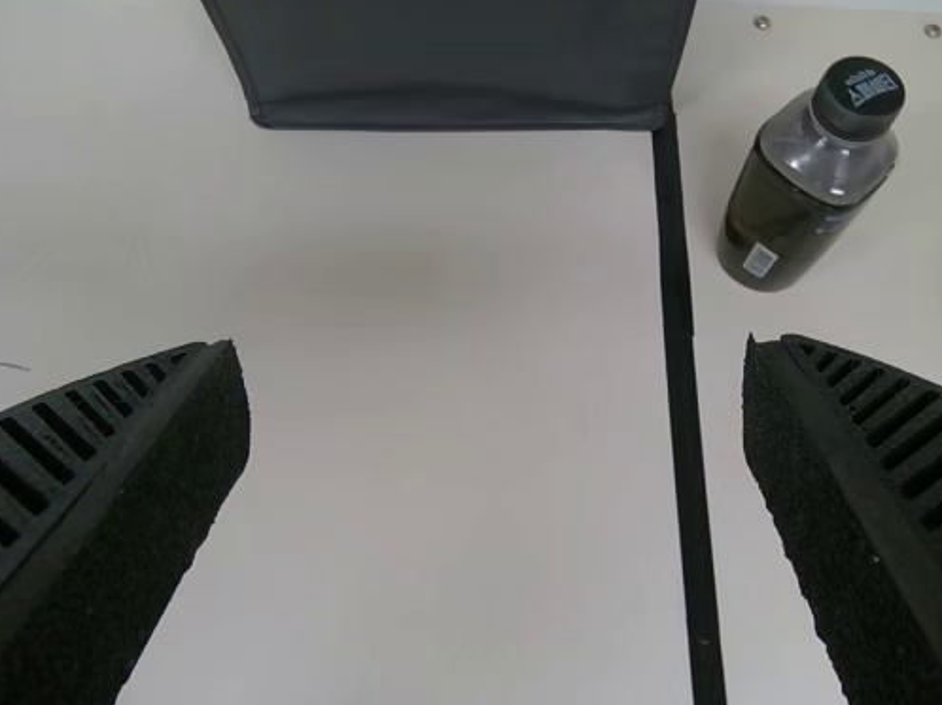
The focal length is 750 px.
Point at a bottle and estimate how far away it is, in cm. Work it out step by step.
Position in the image: (821, 155)
Edges: (761, 131), (859, 211)
Size in pixels = sqrt((859 - 761)^2 + (211 - 131)^2) = 127 px
Actual size ≈ 6.6 cm
Distance from the camera = focal length * actual size / size in pixels = 750 * 6.6 / 127 = 39.0 cm
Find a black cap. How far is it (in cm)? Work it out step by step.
Position in the image: (859, 93)
Edges: (824, 75), (893, 122)
Size in pixels = sqrt((893 - 824)^2 + (122 - 75)^2) = 83 px
Actual size ≈ 3.9 cm
Distance from the camera = focal length * actual size / size in pixels = 750 * 3.9 / 83 = 35.2 cm
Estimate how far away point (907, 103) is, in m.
0.563
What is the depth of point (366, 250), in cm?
48.8
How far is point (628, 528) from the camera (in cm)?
42.1
